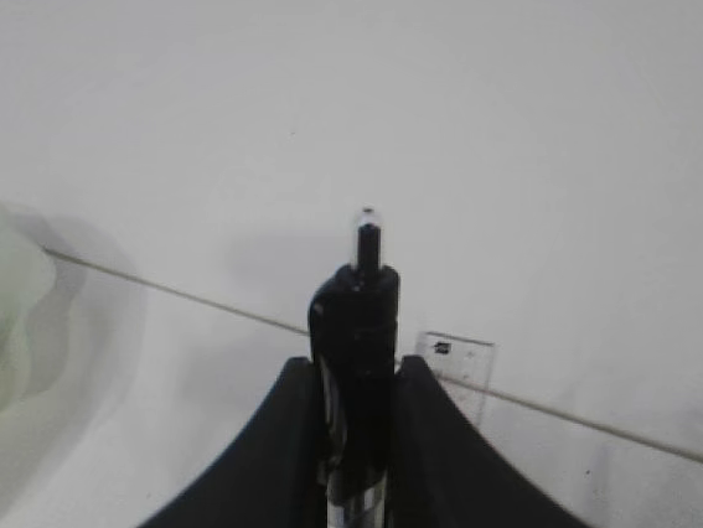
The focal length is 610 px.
> What's the distance from my viewpoint to the pen @ <355, 315>?
approx. 10.2 cm
> What's the distance from my viewpoint to the spot at <693, 321>?
approx. 38.7 cm
> What's the distance from my viewpoint to the spot at <658, 232>?
approx. 42.7 cm
> What's the distance from my viewpoint to the spot at <587, 310>?
approx. 39.4 cm
> What's the distance from my viewpoint to the spot at <148, 498>?
approx. 33.6 cm
> What's the distance from my viewpoint to the spot at <295, 257>?
approx. 42.5 cm
